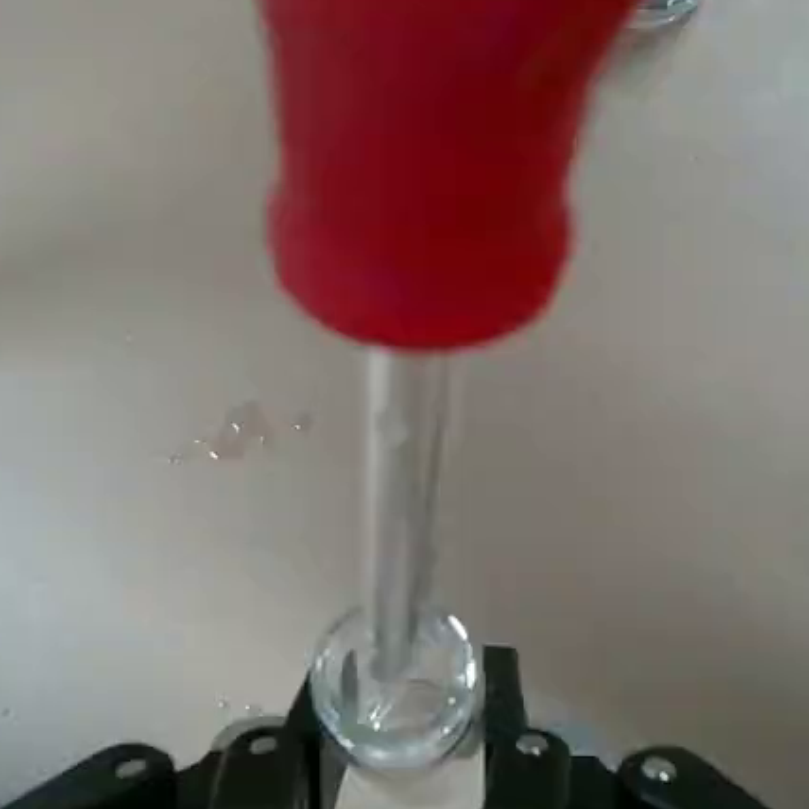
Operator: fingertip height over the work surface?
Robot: 161 mm
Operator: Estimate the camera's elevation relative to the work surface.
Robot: 318 mm
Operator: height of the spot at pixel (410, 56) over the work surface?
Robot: 256 mm
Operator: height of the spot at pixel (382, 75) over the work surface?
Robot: 255 mm
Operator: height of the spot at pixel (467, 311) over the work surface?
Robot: 237 mm
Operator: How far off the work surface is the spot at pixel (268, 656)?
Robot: 0 mm
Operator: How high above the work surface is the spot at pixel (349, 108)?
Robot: 252 mm
